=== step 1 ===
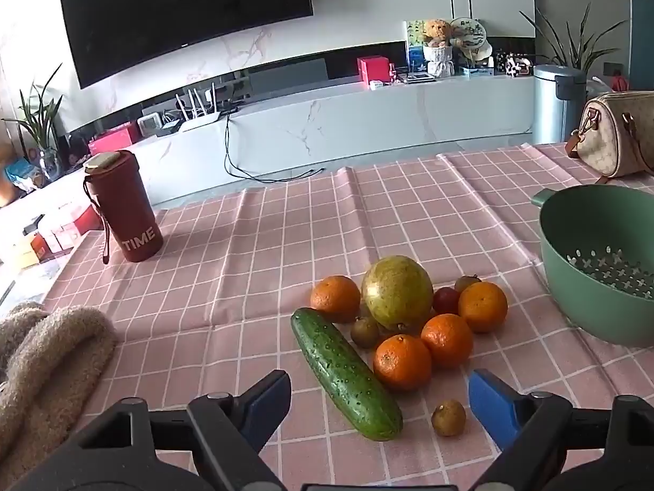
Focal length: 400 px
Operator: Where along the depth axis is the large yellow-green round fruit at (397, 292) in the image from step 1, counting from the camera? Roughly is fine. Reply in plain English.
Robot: Relative to the camera, the large yellow-green round fruit at (397, 292) in the image from step 1 sits at a depth of 321 millimeters.
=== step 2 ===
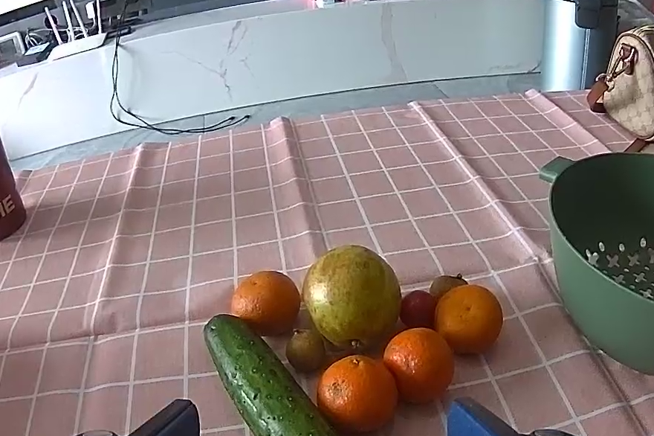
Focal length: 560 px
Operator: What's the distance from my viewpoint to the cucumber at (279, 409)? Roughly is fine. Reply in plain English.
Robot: Measured from the camera, the cucumber at (279, 409) is 285 millimeters away.
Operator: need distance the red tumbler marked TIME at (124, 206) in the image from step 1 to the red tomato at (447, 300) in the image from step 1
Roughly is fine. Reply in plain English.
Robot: The 3D distance between the red tumbler marked TIME at (124, 206) in the image from step 1 and the red tomato at (447, 300) in the image from step 1 comes to 442 millimeters.
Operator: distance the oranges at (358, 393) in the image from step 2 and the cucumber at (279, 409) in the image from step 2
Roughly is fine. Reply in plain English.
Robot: The distance separating the oranges at (358, 393) in the image from step 2 and the cucumber at (279, 409) in the image from step 2 is roughly 42 millimeters.
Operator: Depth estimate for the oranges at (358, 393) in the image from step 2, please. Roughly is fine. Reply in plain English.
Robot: Seen from the camera, the oranges at (358, 393) in the image from step 2 lies at a depth of 289 millimeters.
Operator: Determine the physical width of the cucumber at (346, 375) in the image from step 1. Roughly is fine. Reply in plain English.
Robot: The cucumber at (346, 375) in the image from step 1 is roughly 37 millimeters across.
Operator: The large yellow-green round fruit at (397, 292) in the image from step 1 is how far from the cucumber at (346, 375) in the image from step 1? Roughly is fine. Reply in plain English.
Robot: In the real scene, the cucumber at (346, 375) in the image from step 1 and the large yellow-green round fruit at (397, 292) in the image from step 1 are separated by 82 millimeters, point to point.
